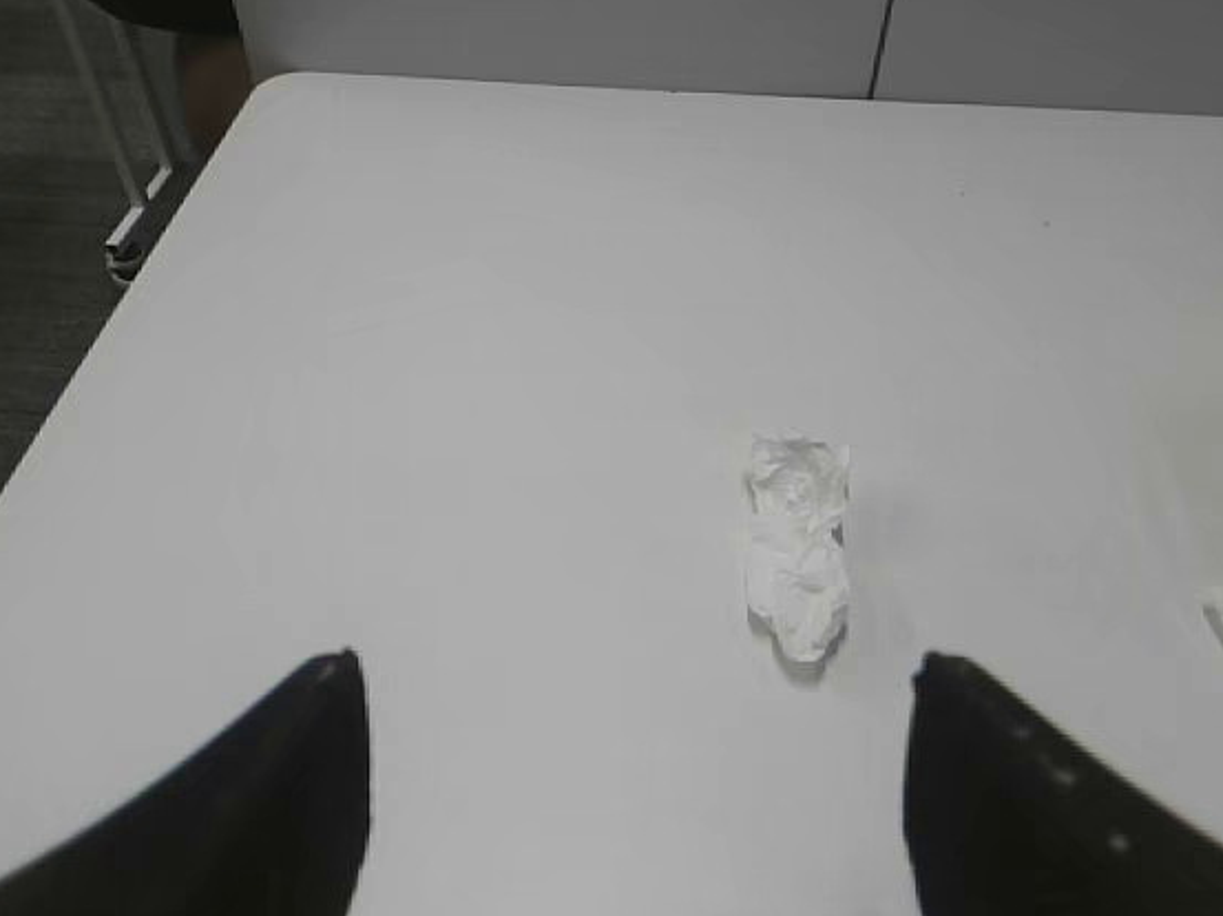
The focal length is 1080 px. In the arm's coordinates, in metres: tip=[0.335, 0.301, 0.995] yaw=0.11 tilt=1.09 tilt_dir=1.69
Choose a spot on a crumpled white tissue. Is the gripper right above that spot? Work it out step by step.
Crumpled white tissue: pixel (795, 545)
Where the gripper would land: below the image
Offset right in the image ≈ 0.063 m
Offset up in the image ≈ 0.184 m
Image right, in the arm's axes = (cos(yaw), sin(yaw)) = (cos(0.11), sin(0.11)) = (0.994, 0.110)
Image up, in the arm's axes = (-sin(yaw), cos(yaw)) = (-0.110, 0.994)
Move = offset right * image right + offset up * image up = 0.063 * (0.994, 0.110) + 0.184 * (-0.110, 0.994) = (0.042, 0.190) m
Goal = tip + move = (0.335, 0.301) + (0.042, 0.190) = (0.377, 0.491) m
Length of the move = sqrt(0.042^2 + 0.190^2) = 0.195 m
Lined up (within 0.02 m)? 0.195 >= 0.02, so no
